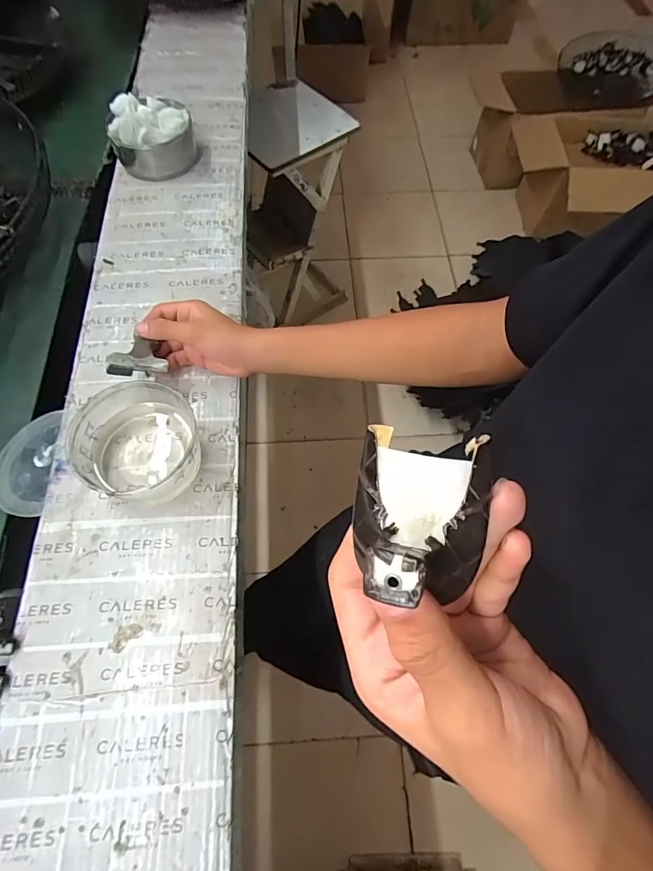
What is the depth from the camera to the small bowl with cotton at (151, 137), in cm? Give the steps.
Opposite edges: (107, 136), (194, 136)
Physical size parallel to the image plane ≈ 12.8 cm
Apparent size = 194 - 107 = 87 px
Focal length ≈ 440 px
Distance = focal length × physical size / apparent size = 440 × 12.8 / 87 = 64.7 cm
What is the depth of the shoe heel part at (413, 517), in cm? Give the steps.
Opposite edges: (390, 427), (390, 606)
Physical size parallel to the image plane ≈ 5.9 cm
Apparent size = 606 - 427 = 179 px
Distance = focal length × physical size / apparent size = 440 × 5.9 / 179 = 14.5 cm
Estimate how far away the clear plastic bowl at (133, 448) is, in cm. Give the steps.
Opposite edges: (65, 444), (200, 444)
Physical size parallel to the image plane ≈ 13.6 cm
Apparent size = 200 - 65 = 135 px
Distance = focal length × physical size / apparent size = 440 × 13.6 / 135 = 44.3 cm
